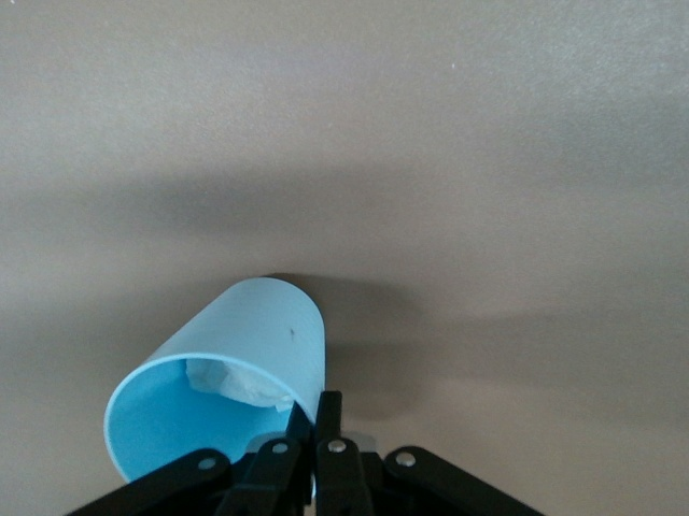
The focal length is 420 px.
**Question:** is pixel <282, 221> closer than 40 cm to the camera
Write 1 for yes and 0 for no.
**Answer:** 1

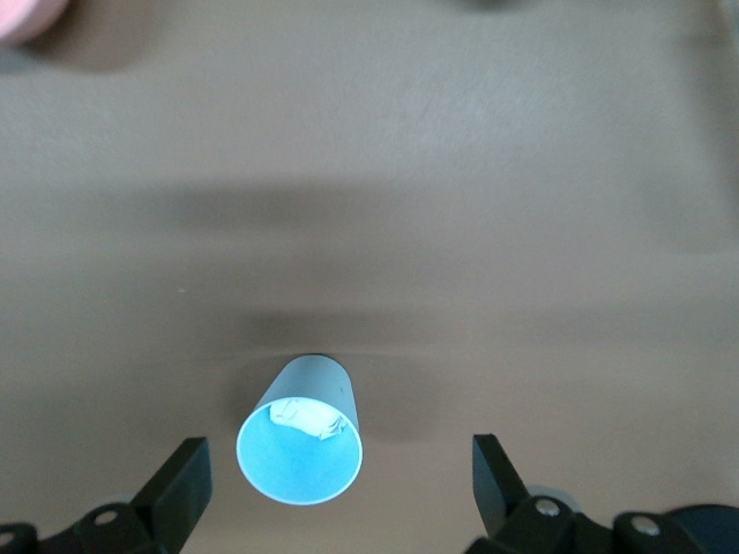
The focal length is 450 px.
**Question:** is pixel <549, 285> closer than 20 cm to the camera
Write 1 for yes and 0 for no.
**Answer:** 0

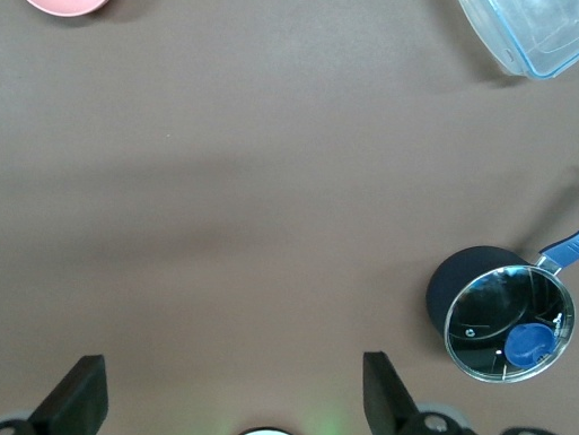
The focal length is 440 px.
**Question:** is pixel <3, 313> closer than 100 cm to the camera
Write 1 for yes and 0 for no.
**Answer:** 1

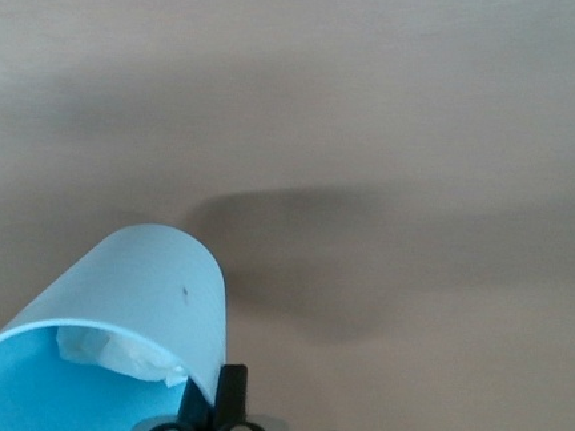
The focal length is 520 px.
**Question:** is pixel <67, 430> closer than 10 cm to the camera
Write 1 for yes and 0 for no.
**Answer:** 0

